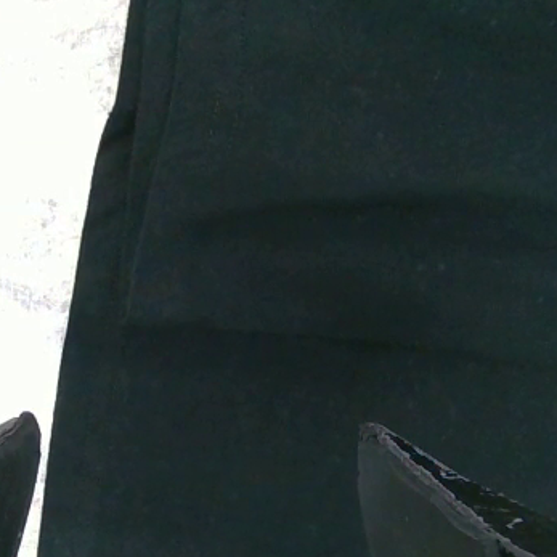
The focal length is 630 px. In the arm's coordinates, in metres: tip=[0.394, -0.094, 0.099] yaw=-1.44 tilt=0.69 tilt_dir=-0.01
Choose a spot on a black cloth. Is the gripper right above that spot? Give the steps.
Black cloth: at (424, 204)
Going straight down, the gripper lands at: (179, 362)
Offset right in the picture ≈ 0.085 m
Offset up in the picture ≈ 0.057 m
Picture right, in the arm's axes = (cos(yaw), sin(yaw)) = (cos(-1.44), sin(-1.44)) = (0.130, -0.991)
Picture up, in the arm's axes = (-sin(yaw), cos(yaw)) = (0.991, 0.130)
Move = offset right × picture right + offset up × picture up = 0.085 × (0.130, -0.991) + 0.057 × (0.991, 0.130) = (0.068, -0.077) m
New position = tip + move = (0.394, -0.094) + (0.068, -0.077) = (0.462, -0.171) m
Distance to move = √(0.068² + (-0.077)²) = 0.103 m
Lined up (within 0.02 m)? 0.103 ≥ 0.02, so no
